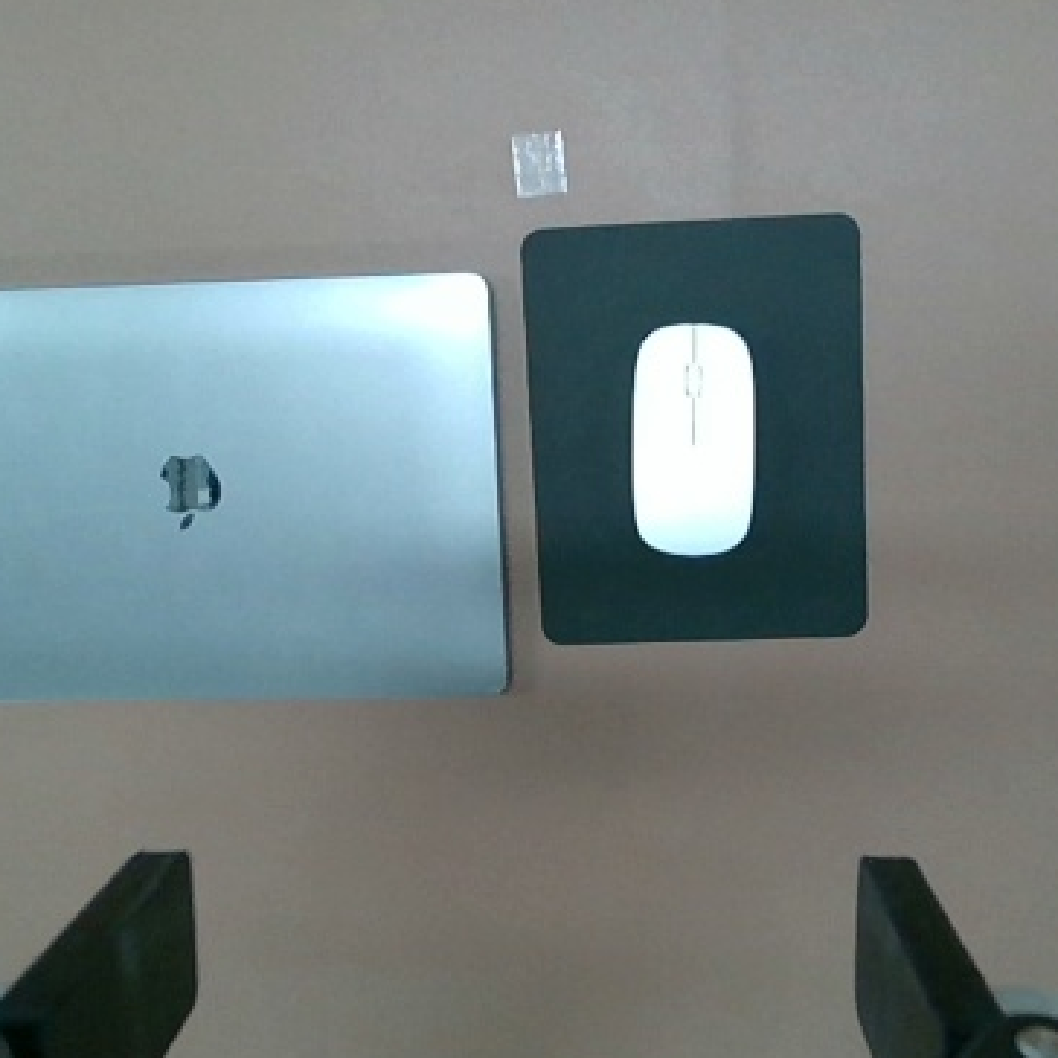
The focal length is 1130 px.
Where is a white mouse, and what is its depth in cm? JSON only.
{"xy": [696, 414], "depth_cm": 55.2}
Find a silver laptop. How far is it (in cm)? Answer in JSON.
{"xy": [187, 489], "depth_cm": 56.2}
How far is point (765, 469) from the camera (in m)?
0.555
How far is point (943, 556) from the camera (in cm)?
55.6
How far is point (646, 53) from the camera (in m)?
0.533
